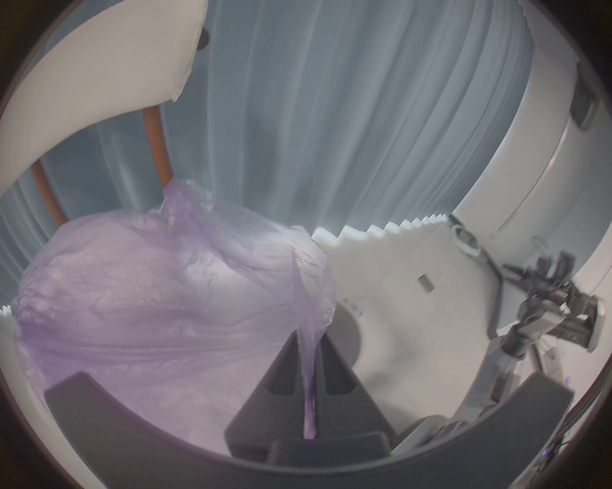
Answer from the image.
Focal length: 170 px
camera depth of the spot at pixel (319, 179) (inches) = 25
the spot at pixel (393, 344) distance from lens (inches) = 26
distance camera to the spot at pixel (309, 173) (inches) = 26
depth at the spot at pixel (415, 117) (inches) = 18
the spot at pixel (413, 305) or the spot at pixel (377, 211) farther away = spot at pixel (377, 211)
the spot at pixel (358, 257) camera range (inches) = 40
